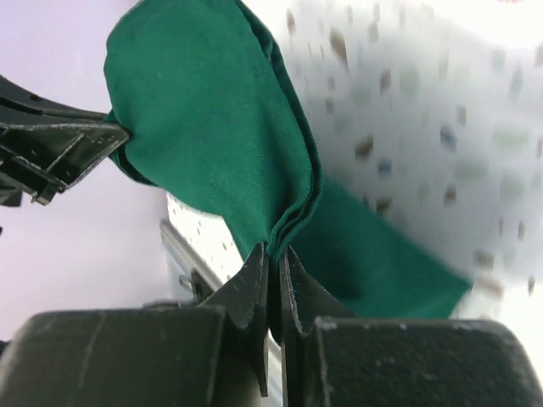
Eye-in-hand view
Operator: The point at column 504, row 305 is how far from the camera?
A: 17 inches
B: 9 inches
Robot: B: 9 inches
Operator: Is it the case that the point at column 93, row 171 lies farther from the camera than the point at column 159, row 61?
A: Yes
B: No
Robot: A: Yes
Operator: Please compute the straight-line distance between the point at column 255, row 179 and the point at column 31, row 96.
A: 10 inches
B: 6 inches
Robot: A: 10 inches
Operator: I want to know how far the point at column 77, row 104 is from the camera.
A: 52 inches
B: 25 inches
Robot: B: 25 inches
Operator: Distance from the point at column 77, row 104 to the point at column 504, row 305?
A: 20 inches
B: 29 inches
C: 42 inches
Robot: B: 29 inches
